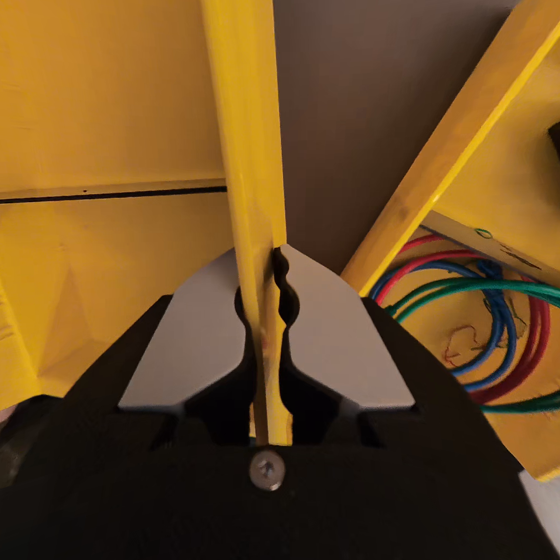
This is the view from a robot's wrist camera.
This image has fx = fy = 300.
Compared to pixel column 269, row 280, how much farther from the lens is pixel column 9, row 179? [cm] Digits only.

5.8

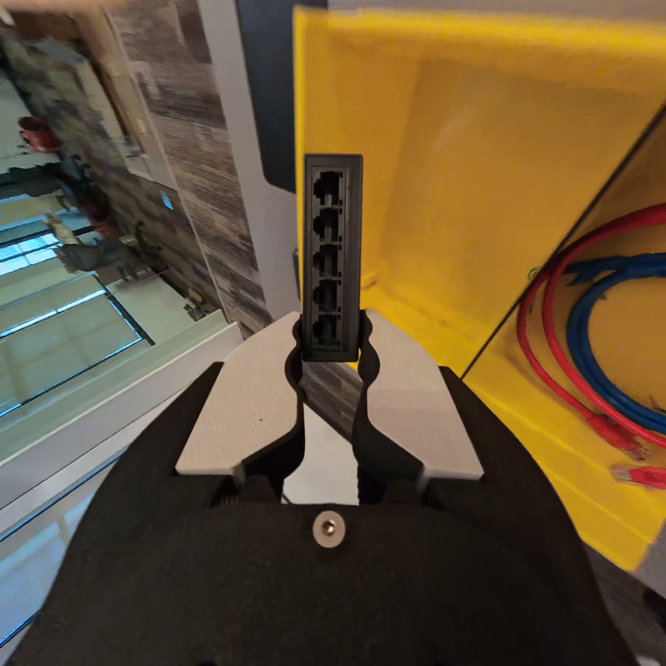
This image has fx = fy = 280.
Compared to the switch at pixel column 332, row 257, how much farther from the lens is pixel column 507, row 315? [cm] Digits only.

12.1

